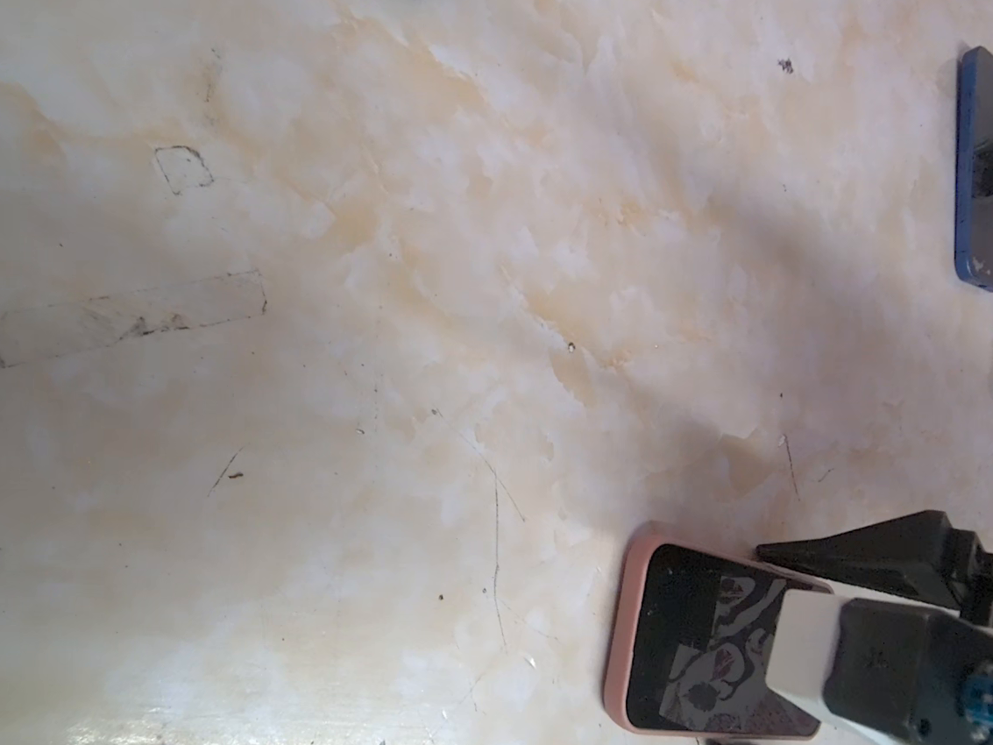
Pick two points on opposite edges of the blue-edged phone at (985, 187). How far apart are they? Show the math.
True span ≈ 15.2 cm
Edge pixels: (983, 287), (989, 52)
Span in the image = √((989 − 983)² + (287 − 52)²) = 235 px
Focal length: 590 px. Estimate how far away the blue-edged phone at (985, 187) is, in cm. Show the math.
Depth = focal length × true span ÷ span in the image = 590 × 15.2 ÷ 235 = 38.2 cm
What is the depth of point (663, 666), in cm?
24.4
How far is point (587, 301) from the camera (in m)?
0.23
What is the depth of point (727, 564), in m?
0.26
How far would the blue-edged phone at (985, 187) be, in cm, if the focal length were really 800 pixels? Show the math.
Depth = focal length × true span ÷ span in the image = 800 × 15.2 ÷ 235 = 51.7 cm
